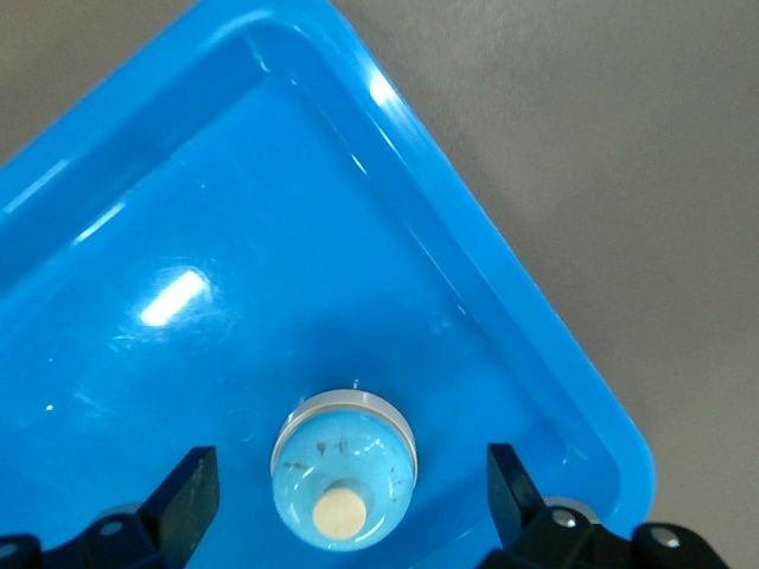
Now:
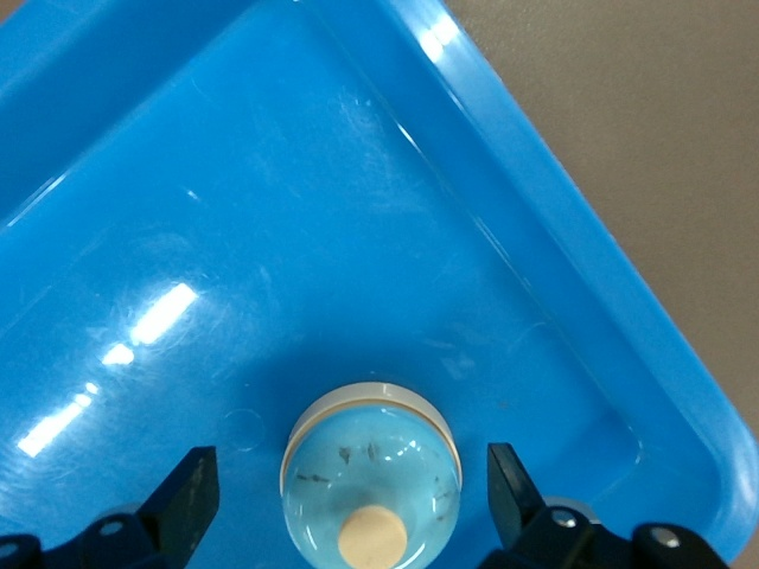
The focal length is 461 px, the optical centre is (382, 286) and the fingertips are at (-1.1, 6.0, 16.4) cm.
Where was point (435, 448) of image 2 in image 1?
[393, 445]
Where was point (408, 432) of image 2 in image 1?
[372, 431]
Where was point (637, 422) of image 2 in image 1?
[562, 428]
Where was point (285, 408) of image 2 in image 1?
[277, 408]
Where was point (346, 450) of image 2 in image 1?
[322, 444]
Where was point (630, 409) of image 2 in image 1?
[556, 417]
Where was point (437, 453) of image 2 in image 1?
[394, 449]
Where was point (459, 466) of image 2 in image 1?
[416, 459]
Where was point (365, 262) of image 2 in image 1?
[342, 290]
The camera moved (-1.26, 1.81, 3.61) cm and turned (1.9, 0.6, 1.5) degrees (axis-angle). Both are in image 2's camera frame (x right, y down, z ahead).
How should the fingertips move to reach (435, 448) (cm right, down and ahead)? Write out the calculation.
Match in image 1: (393, 445)
Lens distortion: small
With the camera's turn undone = (393, 445) rotated by (-1.9, -0.6, -1.5) degrees = (393, 462)
Parallax in x = 393 − 435 = -42 px
Pixels from centre = 393 − 382 = 11 px
Depth = (focal length × move right − pixels from centre × move ahead) ÷ parallax = (461 × (-1.26) − 11 × 3.61) ÷ (-42) = (-580.86 − 39.71) ÷ (-42) = -620.57 ÷ (-42) = 14.8 cm
Right of the camera = (x − centre x) × depth ÷ focal length = (435 − 382) × 14.8 ÷ 461 = 1.7 cm
Down from the camera = (y − centre y) × depth ÷ focal length = (448 − 286) × 14.8 ÷ 461 = 5.2 cm
From the fingertips = (right, down, depth) − fingertips = (1.7, 5.2, 14.8) − (-1.1, 6.0, 16.4) = (2.8, -0.8, -1.6) cm
If I closed now, would that point be between the fingertips? maybe
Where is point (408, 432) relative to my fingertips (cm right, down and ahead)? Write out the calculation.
Match in image 1: (372, 431)
Lens distortion: small
With the camera's turn undone = (372, 431) rotated by (-1.9, -0.6, -1.5) degrees = (371, 448)
Parallax in x = 371 − 408 = -37 px
Pixels from centre = 371 − 382 = -11 px
Depth = (focal length × move right − pixels from centre × move ahead) ÷ parallax = (461 × (-1.26) − (-11) × 3.61) ÷ (-37) = (-580.86 − (-39.71)) ÷ (-37) = -541.15 ÷ (-37) = 14.6 cm
Right of the camera = (x − centre x) × depth ÷ focal length = (408 − 382) × 14.6 ÷ 461 = 0.8 cm
Down from the camera = (y − centre y) × depth ÷ focal length = (432 − 286) × 14.6 ÷ 461 = 4.6 cm
From the fingertips = (right, down, depth) − fingertips = (0.8, 4.6, 14.6) − (-1.1, 6.0, 16.4) = (1.9, -1.4, -1.8) cm
If I closed now, would that point be between the fingertips? maybe
